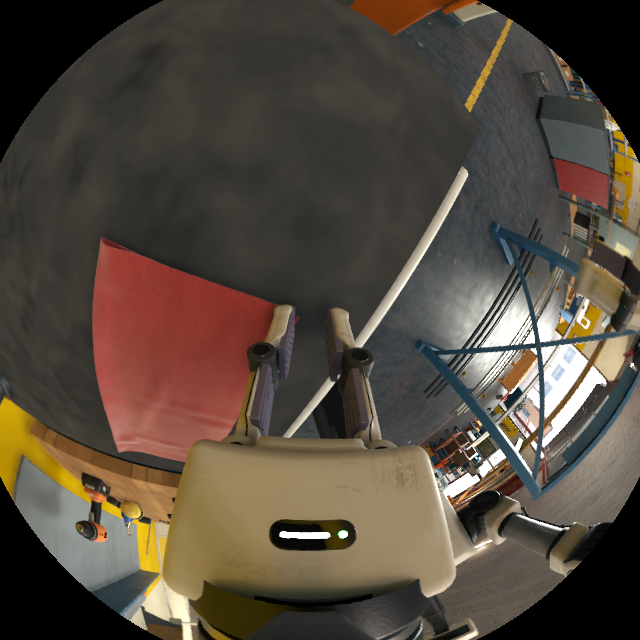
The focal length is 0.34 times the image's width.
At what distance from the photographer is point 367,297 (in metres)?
0.16

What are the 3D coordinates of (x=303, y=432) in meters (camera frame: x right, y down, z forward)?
(-0.172, 1.174, 2.027)

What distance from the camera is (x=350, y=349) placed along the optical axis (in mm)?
107

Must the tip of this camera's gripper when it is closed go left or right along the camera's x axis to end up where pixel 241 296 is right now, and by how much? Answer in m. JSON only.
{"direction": "left", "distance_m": 0.044}

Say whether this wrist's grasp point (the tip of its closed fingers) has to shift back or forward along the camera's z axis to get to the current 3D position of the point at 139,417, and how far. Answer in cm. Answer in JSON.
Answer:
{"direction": "forward", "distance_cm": 2.2}

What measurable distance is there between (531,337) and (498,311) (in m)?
4.46

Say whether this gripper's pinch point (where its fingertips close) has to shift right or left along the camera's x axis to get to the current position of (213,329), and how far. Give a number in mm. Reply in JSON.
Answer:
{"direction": "left", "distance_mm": 68}

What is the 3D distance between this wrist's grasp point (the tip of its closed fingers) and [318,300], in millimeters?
29

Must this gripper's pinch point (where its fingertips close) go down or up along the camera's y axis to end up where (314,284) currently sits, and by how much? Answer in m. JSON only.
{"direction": "up", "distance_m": 0.033}

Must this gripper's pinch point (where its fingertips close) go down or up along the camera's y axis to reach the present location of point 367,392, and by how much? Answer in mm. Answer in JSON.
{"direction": "down", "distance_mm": 21}

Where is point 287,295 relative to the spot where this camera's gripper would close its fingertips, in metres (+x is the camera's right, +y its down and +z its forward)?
(-0.016, -0.026, 0.007)

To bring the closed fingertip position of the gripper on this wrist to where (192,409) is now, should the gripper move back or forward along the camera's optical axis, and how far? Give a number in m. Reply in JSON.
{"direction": "forward", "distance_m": 0.036}

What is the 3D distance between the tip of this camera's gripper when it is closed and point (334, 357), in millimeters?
32

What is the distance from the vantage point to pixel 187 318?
0.13 meters

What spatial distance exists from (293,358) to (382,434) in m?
3.25

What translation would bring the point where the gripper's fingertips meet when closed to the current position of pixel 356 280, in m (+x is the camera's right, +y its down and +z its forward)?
(0.032, -0.038, 0.016)

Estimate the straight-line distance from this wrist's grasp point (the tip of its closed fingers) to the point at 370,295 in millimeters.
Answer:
60

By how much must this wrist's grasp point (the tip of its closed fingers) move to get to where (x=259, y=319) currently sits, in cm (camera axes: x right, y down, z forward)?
(-3.5, -1.0, 0.6)

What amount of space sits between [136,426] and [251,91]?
32.5 centimetres

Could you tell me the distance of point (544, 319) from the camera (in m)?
3.45
